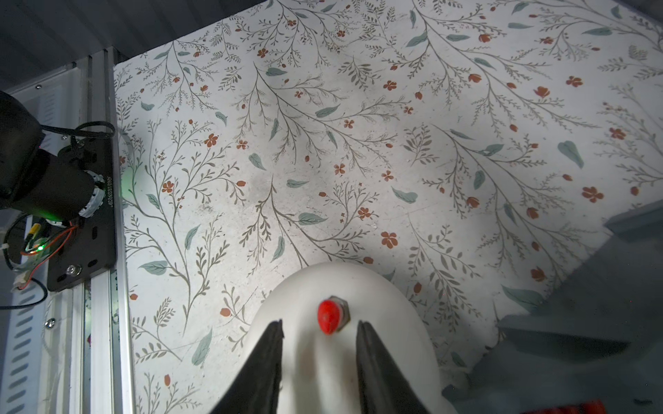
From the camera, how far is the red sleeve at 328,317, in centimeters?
About 10 cm from the camera.
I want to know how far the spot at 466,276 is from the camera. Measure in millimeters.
213 mm.
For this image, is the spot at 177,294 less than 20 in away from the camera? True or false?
true
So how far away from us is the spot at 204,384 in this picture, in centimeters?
21 cm.
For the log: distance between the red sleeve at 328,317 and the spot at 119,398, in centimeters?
It comes to 25 cm.
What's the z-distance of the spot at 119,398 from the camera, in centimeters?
It's roughly 21 cm from the lens.
